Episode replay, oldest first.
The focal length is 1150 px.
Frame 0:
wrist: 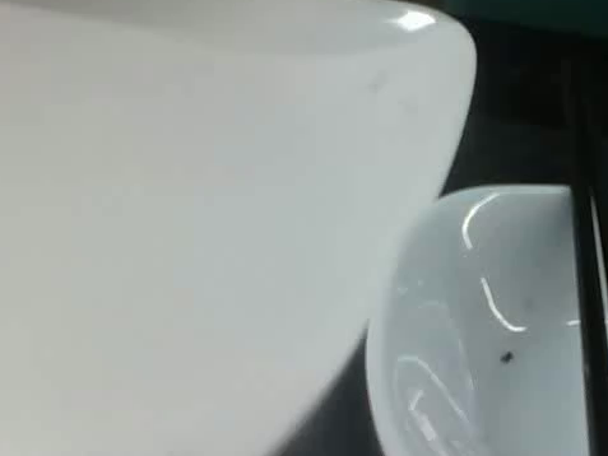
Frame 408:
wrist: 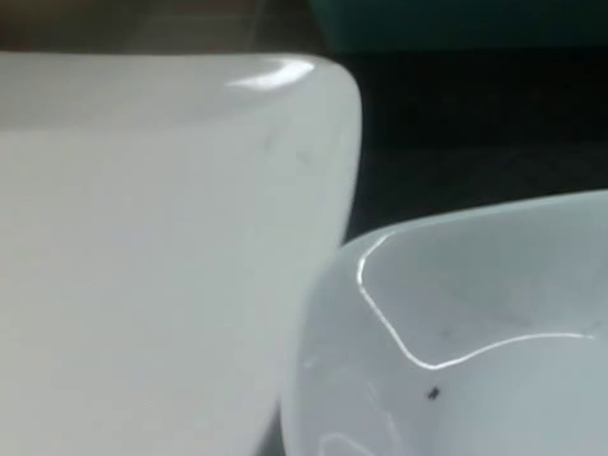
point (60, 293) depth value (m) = 0.360
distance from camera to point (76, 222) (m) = 0.386
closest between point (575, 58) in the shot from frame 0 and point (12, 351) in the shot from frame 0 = point (12, 351) in the shot from frame 0
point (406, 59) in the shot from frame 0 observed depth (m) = 0.386
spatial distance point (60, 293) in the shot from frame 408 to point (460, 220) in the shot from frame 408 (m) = 0.123
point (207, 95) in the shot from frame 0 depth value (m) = 0.394
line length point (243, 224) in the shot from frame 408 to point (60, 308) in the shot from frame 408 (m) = 0.058
